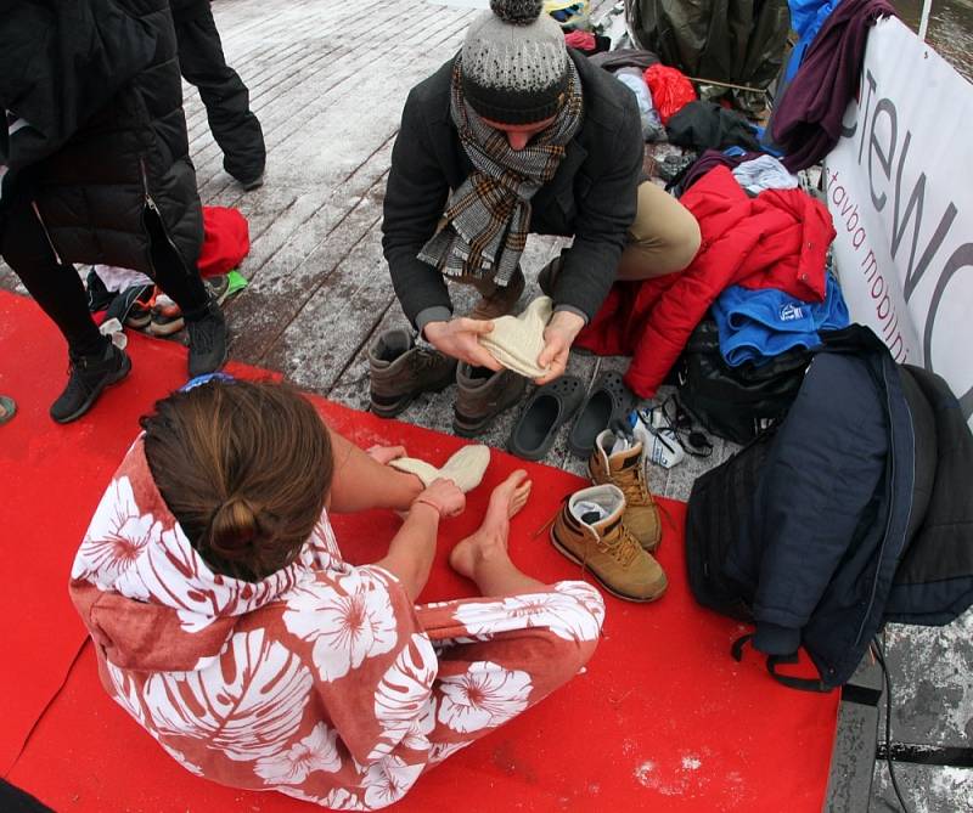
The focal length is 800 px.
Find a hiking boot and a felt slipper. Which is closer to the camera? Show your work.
Hiking boot: at (607, 545), depth ~ 155.6 cm
Felt slipper: at (451, 469), depth ~ 173.9 cm
Comparison: 155.6 < 173.9
Closer: hiking boot
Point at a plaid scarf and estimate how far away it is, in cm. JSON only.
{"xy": [496, 188], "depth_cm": 158.1}
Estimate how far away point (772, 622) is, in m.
1.343
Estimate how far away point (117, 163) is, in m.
1.603
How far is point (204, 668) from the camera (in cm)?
99.6
